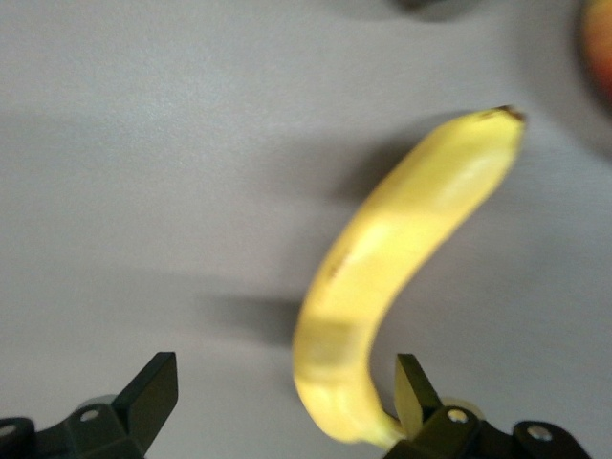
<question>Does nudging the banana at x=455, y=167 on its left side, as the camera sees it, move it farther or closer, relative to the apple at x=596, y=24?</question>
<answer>Closer.</answer>
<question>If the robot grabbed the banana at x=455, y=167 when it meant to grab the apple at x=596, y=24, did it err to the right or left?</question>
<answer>Left.</answer>
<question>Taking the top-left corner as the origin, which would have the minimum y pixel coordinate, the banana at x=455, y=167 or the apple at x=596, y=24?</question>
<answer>The apple.</answer>
